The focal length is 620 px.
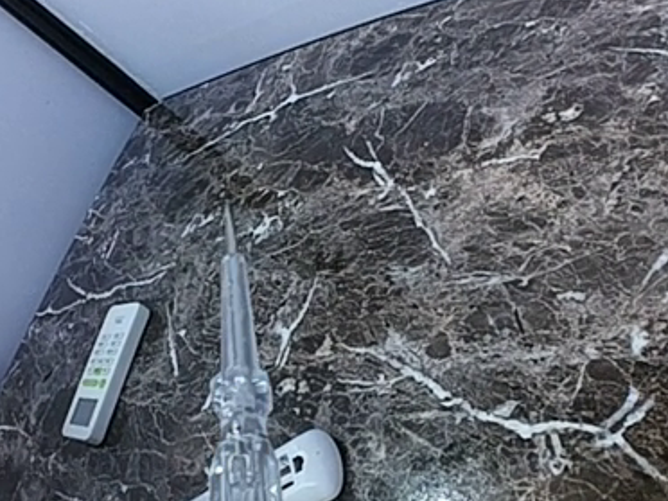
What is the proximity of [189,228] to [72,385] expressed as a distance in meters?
0.20

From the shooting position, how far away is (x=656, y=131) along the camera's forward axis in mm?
324

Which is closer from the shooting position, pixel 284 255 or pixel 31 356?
pixel 284 255

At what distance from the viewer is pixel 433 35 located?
514 millimetres

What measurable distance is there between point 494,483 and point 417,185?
217 millimetres

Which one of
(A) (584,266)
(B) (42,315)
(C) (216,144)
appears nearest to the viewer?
(A) (584,266)

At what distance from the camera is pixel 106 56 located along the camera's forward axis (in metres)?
0.84

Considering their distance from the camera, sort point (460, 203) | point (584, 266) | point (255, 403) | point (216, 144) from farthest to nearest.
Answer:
point (216, 144), point (460, 203), point (584, 266), point (255, 403)

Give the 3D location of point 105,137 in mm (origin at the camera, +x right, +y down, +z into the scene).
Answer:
(-345, -174, 878)

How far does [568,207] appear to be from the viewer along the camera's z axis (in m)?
0.34

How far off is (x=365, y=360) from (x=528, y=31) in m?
0.28

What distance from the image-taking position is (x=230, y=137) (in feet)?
2.12

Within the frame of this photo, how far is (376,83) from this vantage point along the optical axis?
0.53 m

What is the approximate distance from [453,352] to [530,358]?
4.7cm

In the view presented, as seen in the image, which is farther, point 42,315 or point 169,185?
point 42,315

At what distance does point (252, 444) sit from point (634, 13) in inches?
16.03

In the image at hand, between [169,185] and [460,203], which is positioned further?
[169,185]

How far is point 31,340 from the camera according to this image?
27.61 inches

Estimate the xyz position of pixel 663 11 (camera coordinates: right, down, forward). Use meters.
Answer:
(0.230, -0.161, 0.363)

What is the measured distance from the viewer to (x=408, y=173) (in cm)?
44.0

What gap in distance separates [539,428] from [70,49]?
2.676ft

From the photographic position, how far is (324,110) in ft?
1.82

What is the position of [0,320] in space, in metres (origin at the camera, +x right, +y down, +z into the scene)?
(-0.446, 0.095, 0.740)
